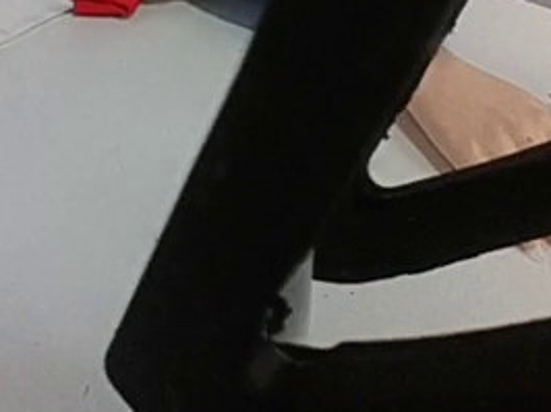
Camera-to-pixel x=119, y=309 range in cm?
Answer: 33.8 cm
Give the depth of pixel x=311, y=172 relative to the camera. In cm, please.
Answer: 4.5 cm
Of pixel x=448, y=255 and pixel x=88, y=133, which is a longer way from the camera?
Answer: pixel x=88, y=133
